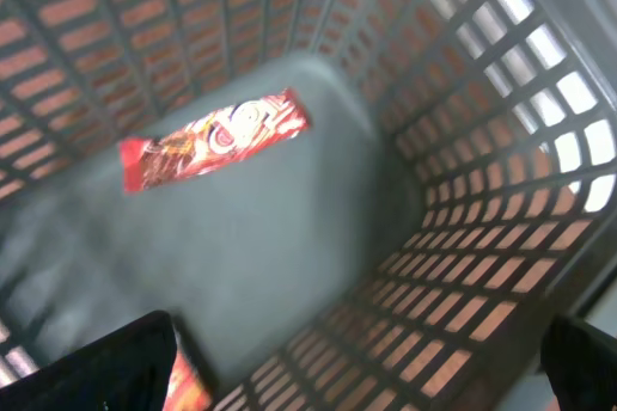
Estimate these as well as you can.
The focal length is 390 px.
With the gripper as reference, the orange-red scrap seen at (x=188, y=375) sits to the left.
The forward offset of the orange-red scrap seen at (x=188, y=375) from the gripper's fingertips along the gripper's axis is fourteen centimetres.
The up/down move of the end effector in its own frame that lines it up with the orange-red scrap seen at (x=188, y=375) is nineteen centimetres down.
